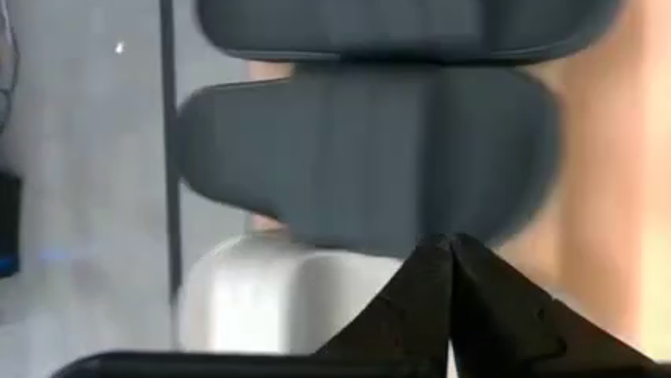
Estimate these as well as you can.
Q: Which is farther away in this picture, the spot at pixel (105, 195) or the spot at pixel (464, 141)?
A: Between the spot at pixel (105, 195) and the spot at pixel (464, 141), the greater distance from the camera belongs to the spot at pixel (105, 195).
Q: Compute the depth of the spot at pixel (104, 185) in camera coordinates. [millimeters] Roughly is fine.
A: The camera sees the spot at pixel (104, 185) at a depth of 2118 mm.
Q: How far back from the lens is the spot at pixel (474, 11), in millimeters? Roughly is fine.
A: Seen from the camera, the spot at pixel (474, 11) lies at a depth of 201 mm.
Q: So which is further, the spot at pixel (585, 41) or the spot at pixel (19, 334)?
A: In terms of distance to the camera, between the spot at pixel (585, 41) and the spot at pixel (19, 334) the larger belongs to the spot at pixel (19, 334).
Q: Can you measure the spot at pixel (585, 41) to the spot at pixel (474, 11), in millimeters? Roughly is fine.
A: The actual distance between the spot at pixel (585, 41) and the spot at pixel (474, 11) is close to 49 mm.
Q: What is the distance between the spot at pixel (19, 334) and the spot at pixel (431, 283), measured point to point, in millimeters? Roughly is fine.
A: The vector from the spot at pixel (19, 334) to the spot at pixel (431, 283) has a length of 2996 mm.
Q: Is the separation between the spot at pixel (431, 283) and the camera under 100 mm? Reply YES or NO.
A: YES.
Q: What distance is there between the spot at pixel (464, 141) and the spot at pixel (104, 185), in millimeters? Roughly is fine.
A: The 3D distance between the spot at pixel (464, 141) and the spot at pixel (104, 185) comes to 2125 mm.
